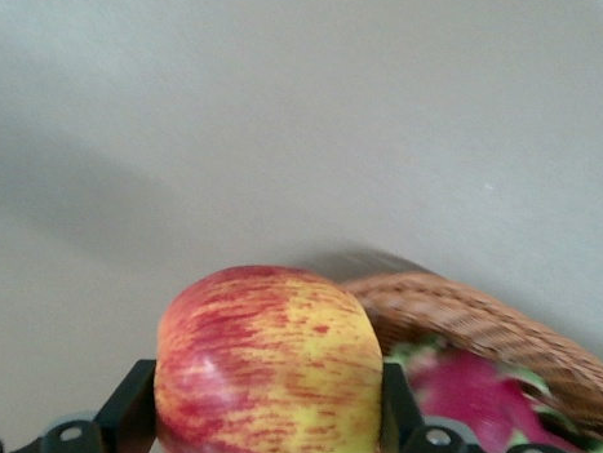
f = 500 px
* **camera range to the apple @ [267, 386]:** 12 cm
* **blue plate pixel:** not in this picture
